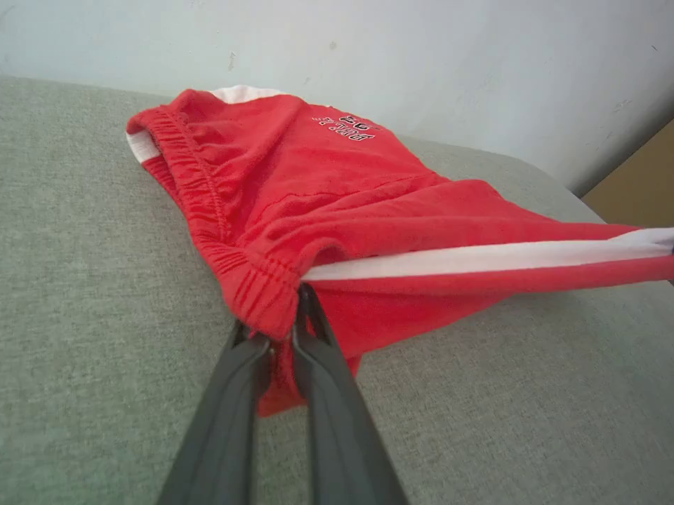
What's the distance to pixel (x=144, y=461) from the camera position? Report lengths in inches. Write numbers in words.

Four inches.

depth of pixel (x=43, y=214)
Report lengths in inches. Write numbers in words.

Six inches.

Give the 3D distance separating pixel (x=57, y=103) and pixel (x=479, y=402). Report lengths in inches. Write numbers in words.

Twelve inches.

